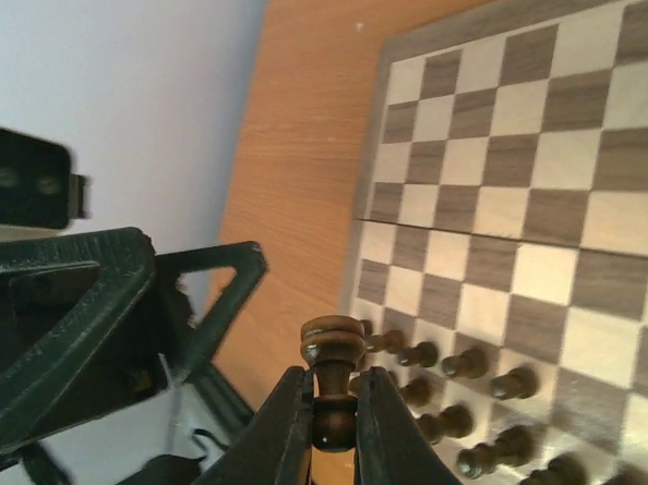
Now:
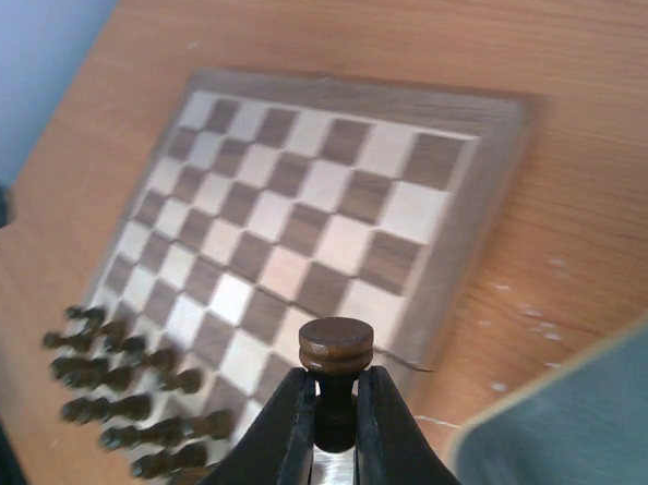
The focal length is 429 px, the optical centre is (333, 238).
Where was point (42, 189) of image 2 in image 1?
[249, 223]
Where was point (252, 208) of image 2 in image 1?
[532, 160]
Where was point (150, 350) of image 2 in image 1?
[446, 355]
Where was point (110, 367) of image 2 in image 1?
[401, 382]
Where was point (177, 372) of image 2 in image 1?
[496, 373]
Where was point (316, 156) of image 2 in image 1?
[610, 65]
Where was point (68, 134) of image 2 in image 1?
[257, 165]
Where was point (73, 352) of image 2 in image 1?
hidden
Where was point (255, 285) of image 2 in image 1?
[579, 249]
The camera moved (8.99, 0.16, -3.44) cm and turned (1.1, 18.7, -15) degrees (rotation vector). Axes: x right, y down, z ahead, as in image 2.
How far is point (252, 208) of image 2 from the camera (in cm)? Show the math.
Same point in image 1: (532, 160)
Lens distortion: small
With the camera's turn undone = (532, 160) rotated by (-1.1, -18.7, 15) degrees = (391, 207)
Parallax in x = 391 - 252 = 139 px
Pixels from centre = 391 - 333 = 58 px
Depth = (focal length * move right - pixels from centre * move ahead) / parallax = (429 * 8.99 - 58 * (-3.44)) / 139 = (3856.71 - (-199.52)) / 139 = 4056.23 / 139 = 29.2 cm
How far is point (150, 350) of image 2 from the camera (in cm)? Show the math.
Same point in image 1: (446, 355)
Lens distortion: small
With the camera's turn undone = (446, 355) rotated by (-1.1, -18.7, 15) degrees = (271, 368)
Parallax in x = 271 - 150 = 121 px
Pixels from centre = 271 - 333 = -62 px
Depth = (focal length * move right - pixels from centre * move ahead) / parallax = (429 * 8.99 - (-62) * (-3.44)) / 121 = (3856.71 - 213.28) / 121 = 3643.43 / 121 = 30.1 cm
